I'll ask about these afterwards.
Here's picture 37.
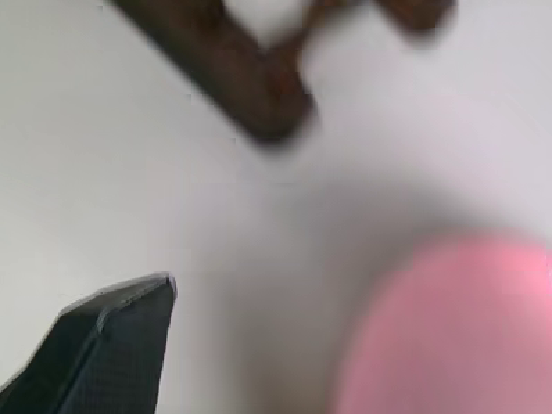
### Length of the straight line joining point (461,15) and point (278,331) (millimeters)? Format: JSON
{"result_mm": 206}

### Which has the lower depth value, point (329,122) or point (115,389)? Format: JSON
{"result": "point (115,389)"}

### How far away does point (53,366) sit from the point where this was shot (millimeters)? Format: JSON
{"result_mm": 66}

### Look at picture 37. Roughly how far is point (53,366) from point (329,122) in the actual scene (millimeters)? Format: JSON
{"result_mm": 183}

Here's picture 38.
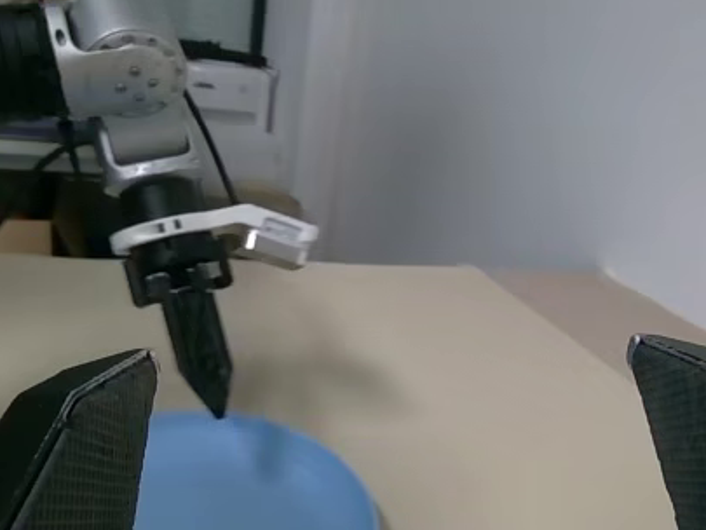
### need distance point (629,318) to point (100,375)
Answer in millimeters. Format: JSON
{"result_mm": 769}

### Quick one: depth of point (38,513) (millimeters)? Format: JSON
{"result_mm": 62}

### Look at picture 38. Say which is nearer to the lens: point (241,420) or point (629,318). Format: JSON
{"result": "point (241,420)"}

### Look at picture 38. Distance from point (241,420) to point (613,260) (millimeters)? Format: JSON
{"result_mm": 673}

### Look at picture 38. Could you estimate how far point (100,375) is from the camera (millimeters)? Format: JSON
{"result_mm": 82}

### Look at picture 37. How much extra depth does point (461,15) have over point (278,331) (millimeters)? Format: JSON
{"result_mm": 110}

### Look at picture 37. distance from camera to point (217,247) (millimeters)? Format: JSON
{"result_mm": 194}

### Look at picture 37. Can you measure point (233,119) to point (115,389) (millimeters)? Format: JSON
{"result_mm": 154}

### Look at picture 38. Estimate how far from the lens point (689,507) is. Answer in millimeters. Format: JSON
{"result_mm": 85}

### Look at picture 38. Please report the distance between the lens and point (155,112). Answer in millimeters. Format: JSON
{"result_mm": 405}

